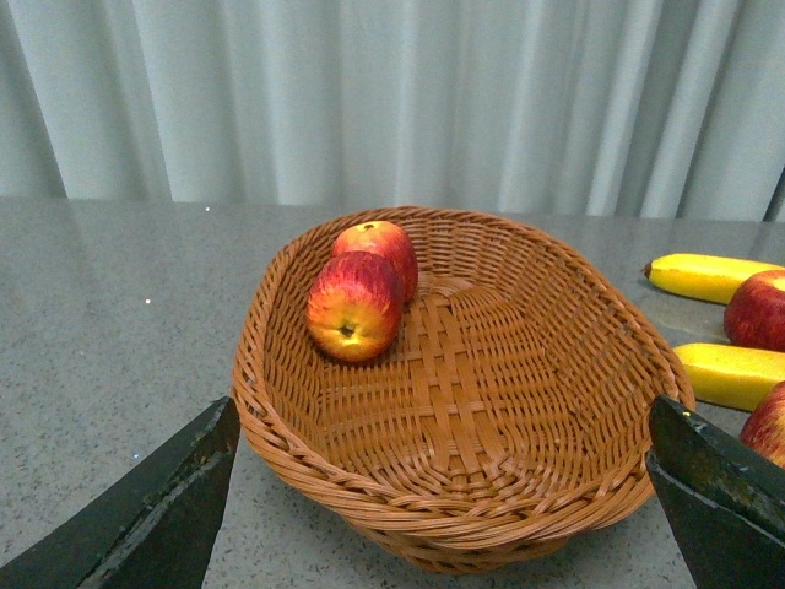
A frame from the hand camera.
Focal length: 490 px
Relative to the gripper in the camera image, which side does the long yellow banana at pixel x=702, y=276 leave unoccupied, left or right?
Left
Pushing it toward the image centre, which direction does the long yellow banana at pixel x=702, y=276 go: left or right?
Left
